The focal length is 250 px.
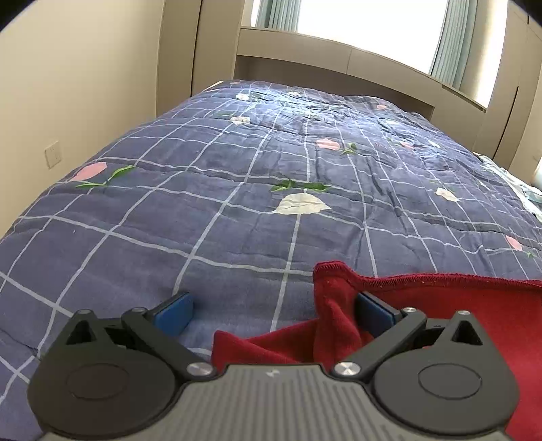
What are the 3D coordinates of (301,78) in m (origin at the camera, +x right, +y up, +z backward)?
(0.197, 1.089, -1.506)

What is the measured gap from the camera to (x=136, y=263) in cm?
14.9

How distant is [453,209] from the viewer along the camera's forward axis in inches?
12.26

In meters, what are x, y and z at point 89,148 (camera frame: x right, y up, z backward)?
(-0.915, 0.432, -0.952)

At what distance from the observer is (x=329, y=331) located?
119 mm

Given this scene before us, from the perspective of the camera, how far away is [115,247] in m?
0.153

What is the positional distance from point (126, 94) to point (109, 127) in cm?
23.4

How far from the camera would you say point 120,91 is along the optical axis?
40.57 inches

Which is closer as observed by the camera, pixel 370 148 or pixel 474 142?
pixel 370 148

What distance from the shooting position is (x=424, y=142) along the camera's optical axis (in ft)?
2.028

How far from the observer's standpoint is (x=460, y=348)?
57 millimetres

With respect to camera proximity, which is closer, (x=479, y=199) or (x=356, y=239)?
(x=356, y=239)

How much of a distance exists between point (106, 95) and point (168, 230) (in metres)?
1.307

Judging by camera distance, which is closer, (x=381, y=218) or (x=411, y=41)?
(x=381, y=218)

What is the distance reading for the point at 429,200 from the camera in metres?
0.315

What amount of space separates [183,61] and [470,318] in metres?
1.804

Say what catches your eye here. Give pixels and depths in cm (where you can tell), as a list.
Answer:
- wall switch plate [53, 154]
- blue checked quilt [236, 203]: 22.2 cm

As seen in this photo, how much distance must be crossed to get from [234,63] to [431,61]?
1628mm
